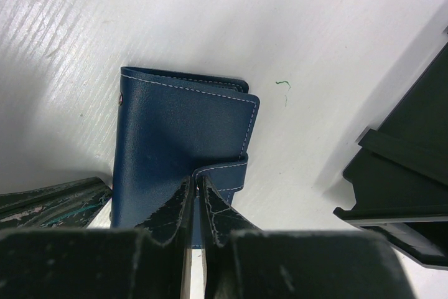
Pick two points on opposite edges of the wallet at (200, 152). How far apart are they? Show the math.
Real size ≈ 7.8 cm
Endpoints: (115, 146), (247, 156)
Size in the image = √((247 − 115)² + (156 − 146)²) = 132 px
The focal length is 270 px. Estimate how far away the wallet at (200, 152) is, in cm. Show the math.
Depth = focal length × real size / size in the image = 270 × 7.8 / 132 = 16.0 cm
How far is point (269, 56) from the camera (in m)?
0.159
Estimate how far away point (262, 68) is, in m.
0.161
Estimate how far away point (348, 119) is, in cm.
18.9
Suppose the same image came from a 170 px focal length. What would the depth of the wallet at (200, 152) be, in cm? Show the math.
Depth = focal length × real size / size in the image = 170 × 7.8 / 132 = 10.0 cm
